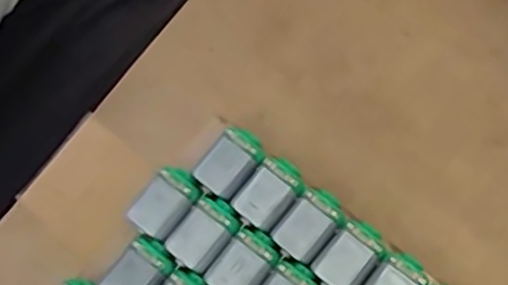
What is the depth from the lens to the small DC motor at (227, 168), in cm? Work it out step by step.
Edges: (250, 134), (205, 191)
True span across the line of sight ≈ 2.8 cm
Apparent span = sqrt((250 - 205)^2 + (191 - 134)^2) = 73 px
Focal length ≈ 700 px
Distance from the camera = focal length * true span / apparent span = 700 * 2.8 / 73 = 26.8 cm
